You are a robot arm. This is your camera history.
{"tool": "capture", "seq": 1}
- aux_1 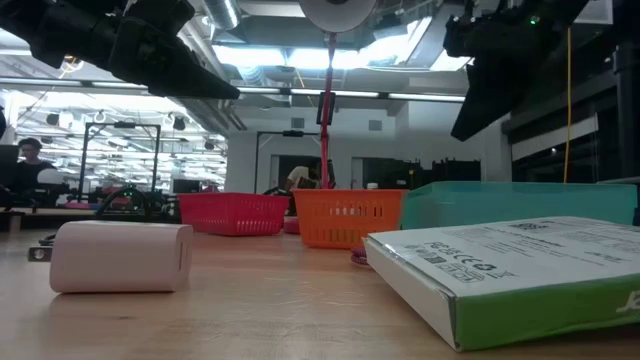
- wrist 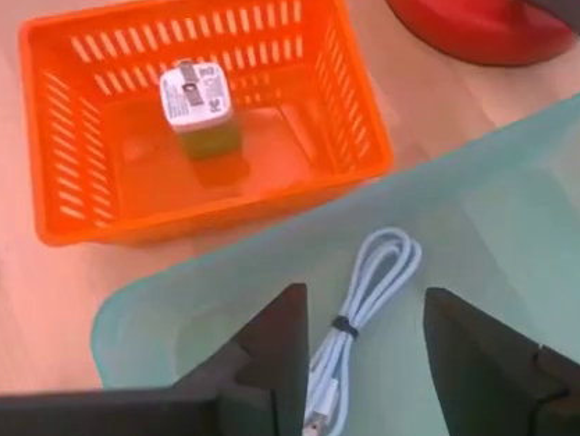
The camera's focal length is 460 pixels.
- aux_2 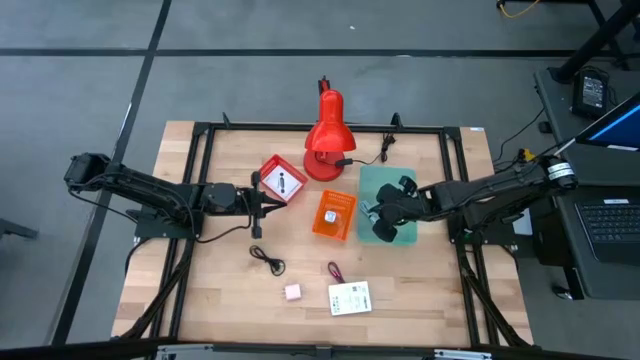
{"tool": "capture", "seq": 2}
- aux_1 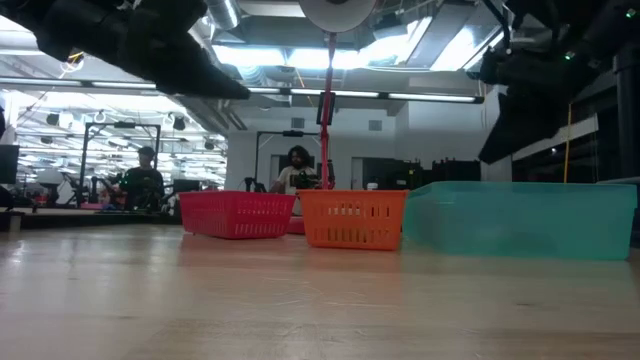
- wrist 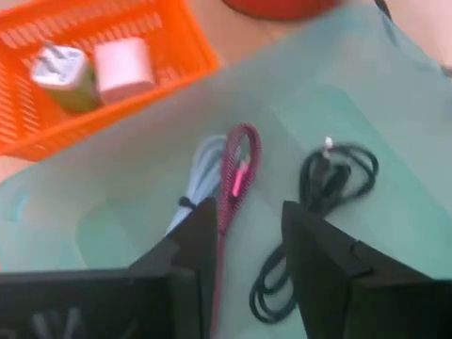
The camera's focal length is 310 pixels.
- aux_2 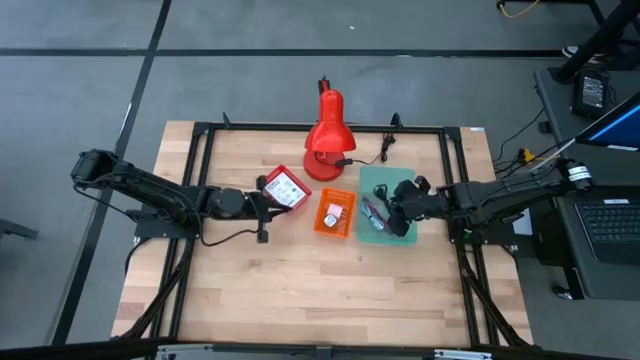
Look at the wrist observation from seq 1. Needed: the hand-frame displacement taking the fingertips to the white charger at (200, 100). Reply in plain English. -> Roughly 7.3 cm to the left, 4.0 cm up and 13.9 cm forward.
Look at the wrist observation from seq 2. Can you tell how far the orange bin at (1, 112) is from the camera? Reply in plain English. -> 20.9 cm, roughly.
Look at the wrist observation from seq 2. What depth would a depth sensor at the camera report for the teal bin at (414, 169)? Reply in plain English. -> The camera is 23.1 cm from the teal bin at (414, 169).
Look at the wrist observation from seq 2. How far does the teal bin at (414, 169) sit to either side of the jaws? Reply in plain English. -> Maybe 13.3 cm to the right.
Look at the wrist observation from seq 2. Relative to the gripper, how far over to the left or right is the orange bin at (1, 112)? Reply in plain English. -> 16.4 cm to the left to line up with the orange bin at (1, 112).
